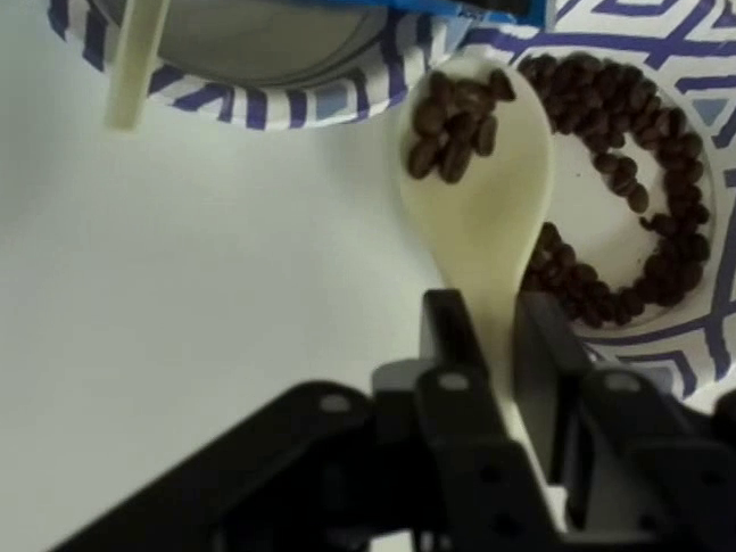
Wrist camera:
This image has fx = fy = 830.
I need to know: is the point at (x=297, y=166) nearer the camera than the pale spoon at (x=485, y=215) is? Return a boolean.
False

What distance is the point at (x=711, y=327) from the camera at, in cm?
28.5 cm

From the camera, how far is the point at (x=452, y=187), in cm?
18.7 cm

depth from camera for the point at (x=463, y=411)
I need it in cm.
12.1 cm

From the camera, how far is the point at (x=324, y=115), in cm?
23.0 cm

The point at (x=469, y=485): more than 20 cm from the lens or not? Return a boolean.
False

